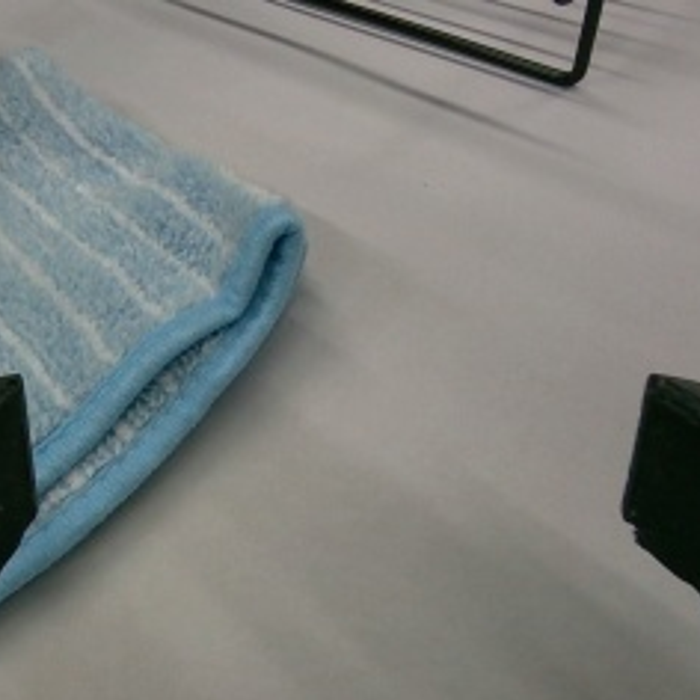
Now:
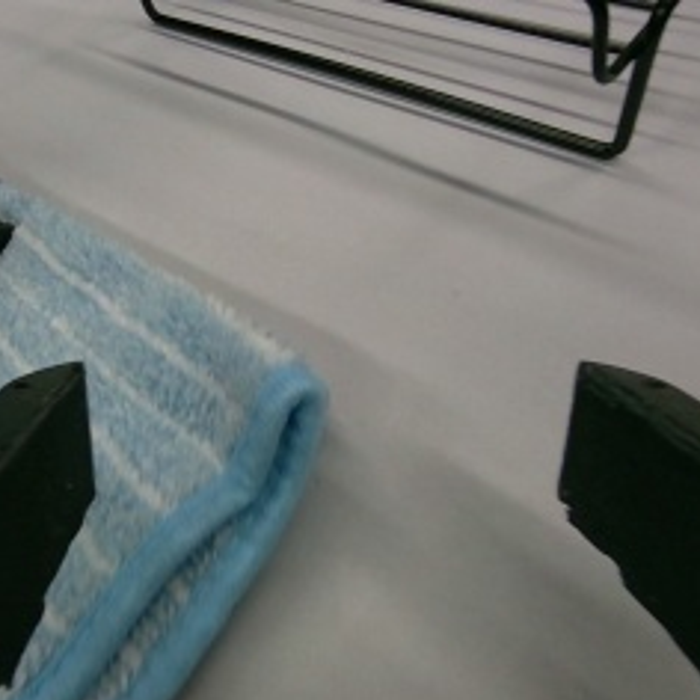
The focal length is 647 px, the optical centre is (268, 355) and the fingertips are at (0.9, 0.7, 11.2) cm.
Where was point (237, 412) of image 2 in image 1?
[230, 247]
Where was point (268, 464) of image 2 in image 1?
[254, 284]
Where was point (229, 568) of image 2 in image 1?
[213, 369]
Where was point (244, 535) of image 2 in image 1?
[226, 346]
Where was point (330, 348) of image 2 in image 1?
[313, 222]
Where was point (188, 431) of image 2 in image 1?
[188, 267]
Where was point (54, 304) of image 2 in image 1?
[78, 172]
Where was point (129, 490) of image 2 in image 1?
[135, 305]
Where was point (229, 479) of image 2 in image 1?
[220, 299]
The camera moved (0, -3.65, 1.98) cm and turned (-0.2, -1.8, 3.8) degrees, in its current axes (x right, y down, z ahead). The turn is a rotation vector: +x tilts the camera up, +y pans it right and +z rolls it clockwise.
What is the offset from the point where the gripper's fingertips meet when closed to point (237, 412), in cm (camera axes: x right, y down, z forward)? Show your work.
In image 1: (230, 247)
Lens distortion: small
Corrected for the turn = (230, 247) rotated by (0.2, 1.8, -3.8) degrees = (243, 247)
Shift in y = 247 - 412 = -165 px
Pixels from centre = 247 - 355 = -108 px
Depth = (focal length * move down - pixels from centre * move ahead) / shift = (647 * (-3.65) - (-108) * 1.98) / (-165) = (-2361.55 - (-213.84)) / (-165) = -2147.71 / (-165) = 13.0 cm
Right of the camera = (x - centre x) * depth / focal length = (237 - 268) * 13.0 / 647 = -0.6 cm
Down from the camera = (y - centre y) * depth / focal length = (412 - 355) * 13.0 / 647 = 1.1 cm
From the fingertips = (right, down, depth) - fingertips = (-0.6, 1.1, 13.0) - (0.9, 0.7, 11.2) = (-1.5, 0.4, 1.8) cm
Between the fingers? no
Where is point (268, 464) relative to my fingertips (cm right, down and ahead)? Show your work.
In image 1: (254, 284)
Lens distortion: small
Corrected for the turn = (254, 284) rotated by (0.2, 1.8, -3.8) degrees = (270, 282)
Shift in y = 282 - 464 = -182 px
Pixels from centre = 282 - 355 = -73 px
Depth = (focal length * move down - pixels from centre * move ahead) / shift = (647 * (-3.65) - (-73) * 1.98) / (-182) = (-2361.55 - (-144.54)) / (-182) = -2217.01 / (-182) = 12.2 cm
Right of the camera = (x - centre x) * depth / focal length = (268 - 268) * 12.2 / 647 = 0.0 cm
Down from the camera = (y - centre y) * depth / focal length = (464 - 355) * 12.2 / 647 = 2.1 cm
From the fingertips = (right, down, depth) - fingertips = (0.0, 2.1, 12.2) - (0.9, 0.7, 11.2) = (-0.9, 1.4, 1.0) cm
Between the fingers? maybe
